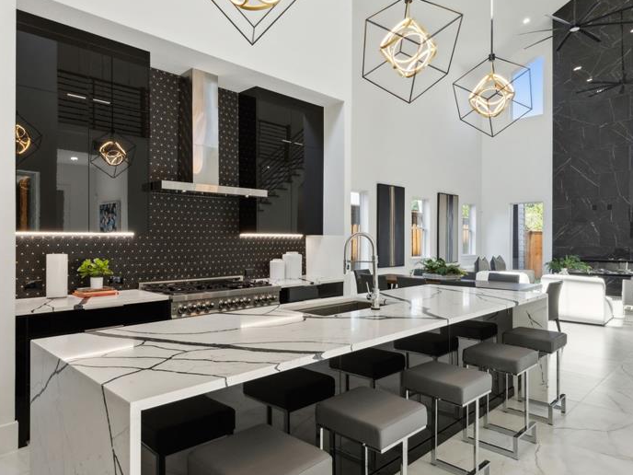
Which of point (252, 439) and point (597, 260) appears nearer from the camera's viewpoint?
point (252, 439)

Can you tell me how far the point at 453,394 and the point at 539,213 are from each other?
1119cm

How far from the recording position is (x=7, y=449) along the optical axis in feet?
8.24

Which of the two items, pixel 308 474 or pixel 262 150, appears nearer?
pixel 308 474

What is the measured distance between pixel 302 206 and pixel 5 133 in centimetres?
294

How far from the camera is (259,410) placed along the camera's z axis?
7.01 feet

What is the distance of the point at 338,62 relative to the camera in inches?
200

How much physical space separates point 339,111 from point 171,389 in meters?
4.50

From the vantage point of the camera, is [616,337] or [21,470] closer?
[21,470]

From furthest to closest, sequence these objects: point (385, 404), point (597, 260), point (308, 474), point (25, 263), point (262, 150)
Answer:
point (597, 260), point (262, 150), point (25, 263), point (385, 404), point (308, 474)

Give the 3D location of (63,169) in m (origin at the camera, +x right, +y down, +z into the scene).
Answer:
(-1.83, -0.48, 3.00)

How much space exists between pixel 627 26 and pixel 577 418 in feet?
35.1

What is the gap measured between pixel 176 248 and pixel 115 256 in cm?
60

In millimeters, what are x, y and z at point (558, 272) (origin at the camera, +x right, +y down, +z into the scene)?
(4839, 720, 9191)

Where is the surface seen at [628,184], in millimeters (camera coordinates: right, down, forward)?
(7109, -1207, 10619)

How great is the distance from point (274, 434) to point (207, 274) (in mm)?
3090

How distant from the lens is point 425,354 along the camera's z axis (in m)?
2.88

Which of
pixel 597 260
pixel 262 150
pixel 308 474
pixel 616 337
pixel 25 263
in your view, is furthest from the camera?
pixel 597 260

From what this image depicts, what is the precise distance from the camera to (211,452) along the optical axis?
1339mm

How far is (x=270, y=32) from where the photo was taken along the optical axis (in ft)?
13.9

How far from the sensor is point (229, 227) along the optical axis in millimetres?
4607

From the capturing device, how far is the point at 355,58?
8116 millimetres

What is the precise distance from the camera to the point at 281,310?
2.42m
